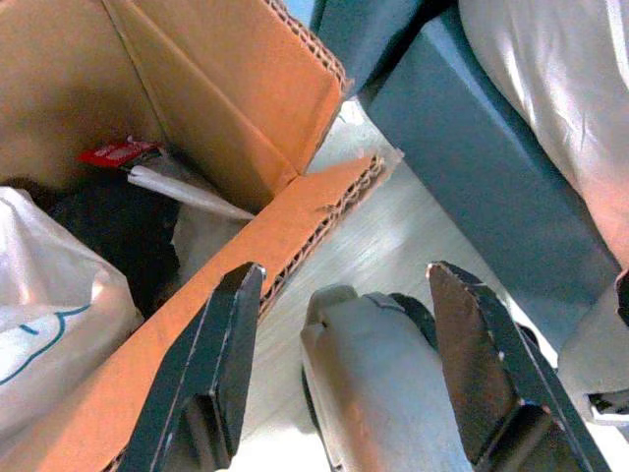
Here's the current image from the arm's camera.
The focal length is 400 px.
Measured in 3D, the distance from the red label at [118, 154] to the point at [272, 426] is 35.8 cm.
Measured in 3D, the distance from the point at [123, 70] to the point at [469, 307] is 34.6 cm.
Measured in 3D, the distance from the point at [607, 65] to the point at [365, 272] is 36.1 cm.
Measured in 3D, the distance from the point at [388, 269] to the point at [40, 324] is 45.5 cm.
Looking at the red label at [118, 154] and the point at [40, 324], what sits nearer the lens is the point at [40, 324].
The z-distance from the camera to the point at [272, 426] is 49.0 cm.
